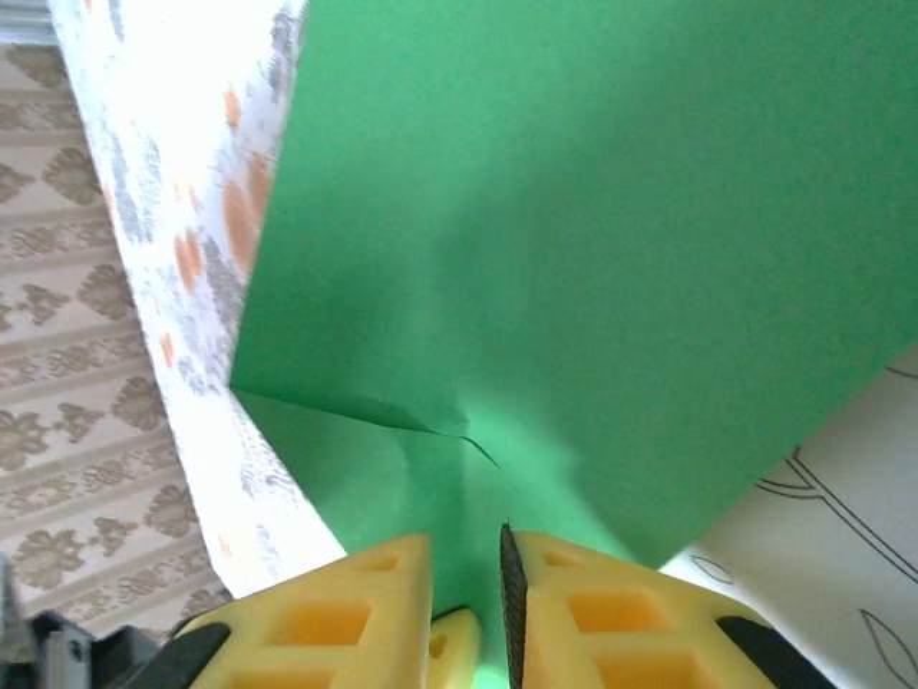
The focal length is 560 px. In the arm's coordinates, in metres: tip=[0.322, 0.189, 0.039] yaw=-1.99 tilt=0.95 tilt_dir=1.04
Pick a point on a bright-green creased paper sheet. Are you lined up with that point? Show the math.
Bright-green creased paper sheet: pixel (588, 254)
Where the gripper would land if it went straight down: (571, 504)
Error right in the picture ≈ 0.003 m
Error up in the picture ≈ 0.048 m
Picture right, in the arm's axes = (cos(yaw), sin(yaw)) = (cos(-1.99), sin(-1.99)) = (-0.407, -0.913)
Picture up, in the arm's axes = (-sin(yaw), cos(yaw)) = (0.913, -0.407)
Move = error right × picture right + error up × picture up = 0.003 × (-0.407, -0.913) + 0.048 × (0.913, -0.407) = (0.043, -0.022) m
Goal = tip + move = (0.322, 0.189) + (0.043, -0.022) = (0.365, 0.167) m
Distance to move = √(0.043² + (-0.022)²) = 0.048 m
Lined up (within 0.02 m)? 0.048 ≥ 0.02, so no
